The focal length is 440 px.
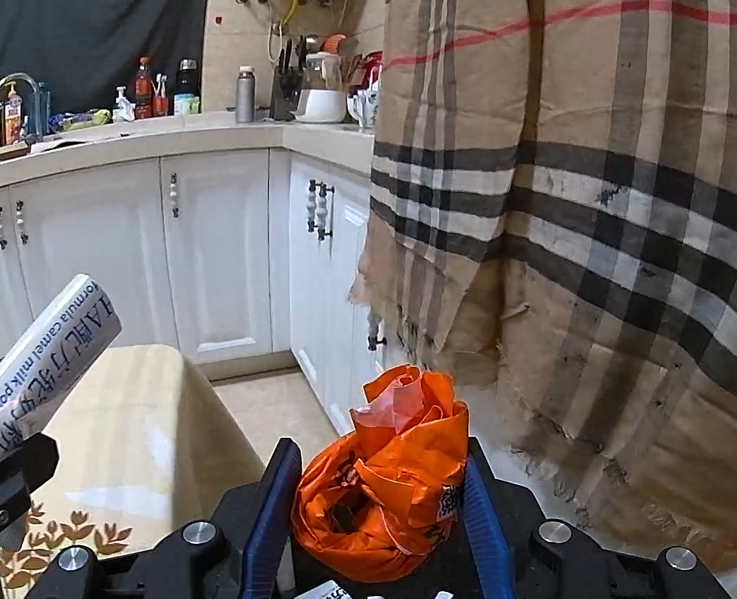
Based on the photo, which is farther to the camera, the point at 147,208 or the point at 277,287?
the point at 277,287

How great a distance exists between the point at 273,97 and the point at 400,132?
44.95 inches

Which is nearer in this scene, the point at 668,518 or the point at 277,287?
the point at 668,518

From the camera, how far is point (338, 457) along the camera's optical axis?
11.0 cm

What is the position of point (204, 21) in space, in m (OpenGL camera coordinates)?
(-0.627, 1.081, -1.343)

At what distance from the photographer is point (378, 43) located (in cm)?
128.6

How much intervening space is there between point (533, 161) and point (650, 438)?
0.726ft

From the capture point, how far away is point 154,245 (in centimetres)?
107.6

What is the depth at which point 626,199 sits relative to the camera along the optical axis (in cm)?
23.2

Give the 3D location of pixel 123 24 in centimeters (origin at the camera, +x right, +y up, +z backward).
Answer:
(-93.0, 107.4, -122.3)

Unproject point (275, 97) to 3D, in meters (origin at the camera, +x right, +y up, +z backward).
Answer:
(-0.326, 0.715, -1.402)

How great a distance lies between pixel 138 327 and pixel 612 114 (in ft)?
4.096

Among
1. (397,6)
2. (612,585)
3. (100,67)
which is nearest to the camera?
(612,585)

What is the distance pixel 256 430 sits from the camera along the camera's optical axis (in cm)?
113.0

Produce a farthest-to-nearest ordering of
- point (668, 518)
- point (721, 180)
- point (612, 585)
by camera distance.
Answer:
1. point (668, 518)
2. point (721, 180)
3. point (612, 585)

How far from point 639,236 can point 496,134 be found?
0.157m

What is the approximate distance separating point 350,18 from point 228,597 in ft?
5.795

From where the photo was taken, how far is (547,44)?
0.278 meters

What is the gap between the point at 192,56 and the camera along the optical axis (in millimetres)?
1391

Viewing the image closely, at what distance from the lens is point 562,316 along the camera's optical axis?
0.960 ft

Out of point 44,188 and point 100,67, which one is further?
point 100,67

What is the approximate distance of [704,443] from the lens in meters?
0.194

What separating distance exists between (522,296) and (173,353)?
0.310 m
